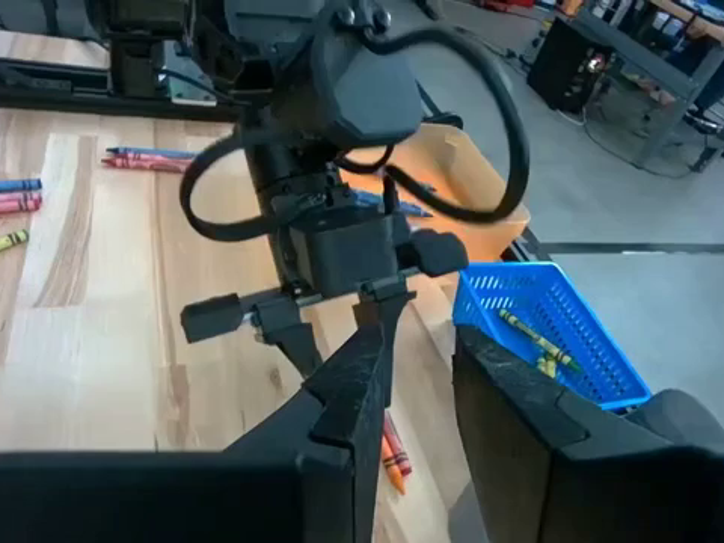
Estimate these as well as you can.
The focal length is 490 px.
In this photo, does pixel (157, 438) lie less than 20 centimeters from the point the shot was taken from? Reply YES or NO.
NO
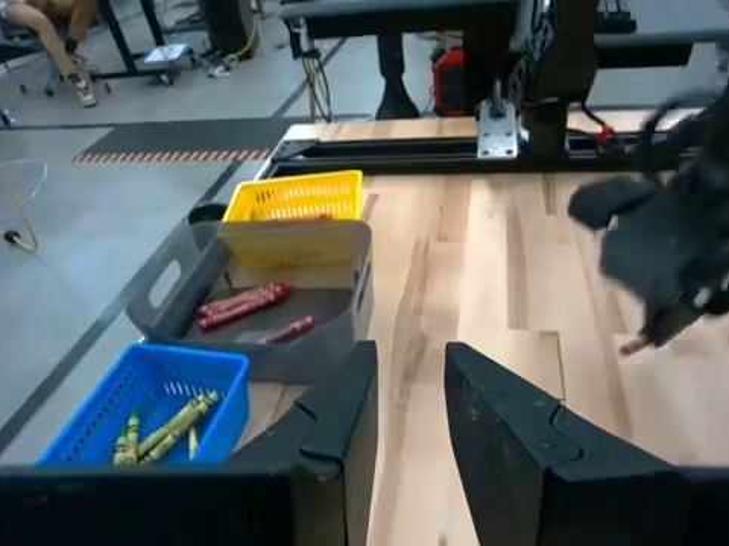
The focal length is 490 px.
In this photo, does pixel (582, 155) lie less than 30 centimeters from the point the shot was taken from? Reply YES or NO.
NO
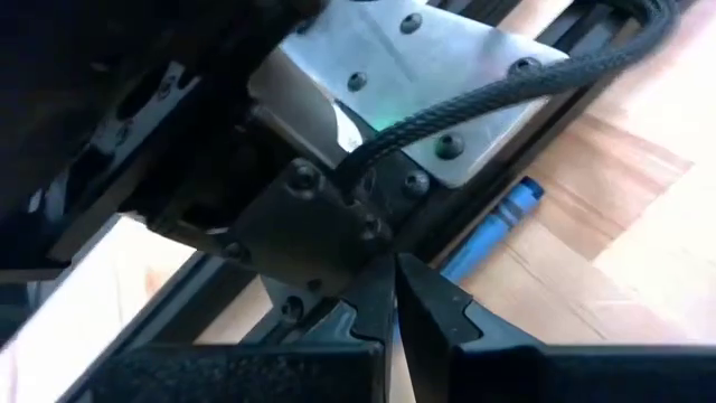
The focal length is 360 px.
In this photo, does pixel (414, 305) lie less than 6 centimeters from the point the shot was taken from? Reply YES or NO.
NO
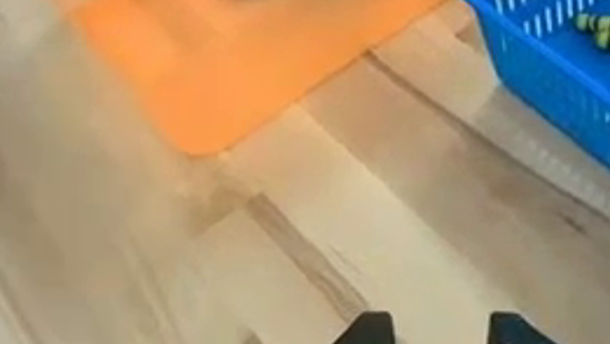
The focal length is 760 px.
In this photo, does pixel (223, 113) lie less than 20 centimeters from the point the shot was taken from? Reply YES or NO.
NO
